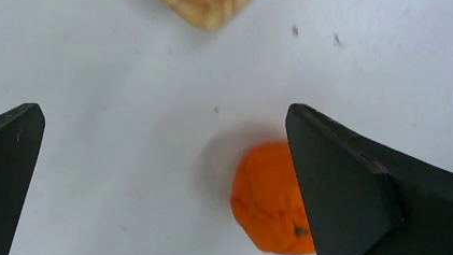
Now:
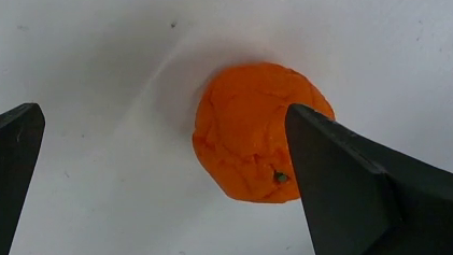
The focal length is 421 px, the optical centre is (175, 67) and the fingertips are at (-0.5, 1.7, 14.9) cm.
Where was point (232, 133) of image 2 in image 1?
[261, 194]
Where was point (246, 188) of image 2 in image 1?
[273, 240]
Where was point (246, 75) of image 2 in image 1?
[273, 150]
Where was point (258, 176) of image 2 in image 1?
[282, 230]
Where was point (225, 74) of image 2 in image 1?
[257, 149]
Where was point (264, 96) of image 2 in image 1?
[286, 166]
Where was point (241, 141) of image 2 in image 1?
[269, 200]
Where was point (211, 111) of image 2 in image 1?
[245, 178]
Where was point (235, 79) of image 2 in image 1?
[264, 152]
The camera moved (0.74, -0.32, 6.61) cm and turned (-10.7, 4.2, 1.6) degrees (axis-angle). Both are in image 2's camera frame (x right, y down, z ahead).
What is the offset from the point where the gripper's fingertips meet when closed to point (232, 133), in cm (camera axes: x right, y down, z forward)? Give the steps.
Same point in image 1: (261, 194)
Lens distortion: small
Corrected for the turn = (261, 194) rotated by (10.7, -4.2, -1.6) degrees = (229, 109)
Parallax in y = 109 - 133 = -24 px
Pixels from centre = 109 - 67 = 42 px
Depth = (focal length * move down - pixels from centre * move ahead) / parallax = (421 * (-0.32) - 42 * 6.61) / (-24) = (-134.72 - 277.62) / (-24) = -412.34 / (-24) = 17.2 cm
Right of the camera = (x - centre x) * depth / focal length = (232 - 175) * 17.2 / 421 = 2.3 cm
Down from the camera = (y - centre y) * depth / focal length = (133 - 67) * 17.2 / 421 = 2.7 cm
Offset = (right, down, depth) - fingertips = (2.3, 2.7, 17.2) - (-0.5, 1.7, 14.9) = (2.8, 1.0, 2.3) cm
Between the fingers? no
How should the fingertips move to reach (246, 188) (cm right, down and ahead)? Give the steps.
Same point in image 1: (273, 240)
Lens distortion: small
Corrected for the turn = (273, 240) rotated by (10.7, -4.2, -1.6) degrees = (240, 150)
Parallax in y = 150 - 188 = -38 px
Pixels from centre = 150 - 67 = 83 px
Depth = (focal length * move down - pixels from centre * move ahead) / parallax = (421 * (-0.32) - 83 * 6.61) / (-38) = (-134.72 - 548.63) / (-38) = -683.35 / (-38) = 18.0 cm
Right of the camera = (x - centre x) * depth / focal length = (246 - 175) * 18.0 / 421 = 3.0 cm
Down from the camera = (y - centre y) * depth / focal length = (188 - 67) * 18.0 / 421 = 5.2 cm
Offset = (right, down, depth) - fingertips = (3.0, 5.2, 18.0) - (-0.5, 1.7, 14.9) = (3.5, 3.5, 3.1) cm
Between the fingers? no
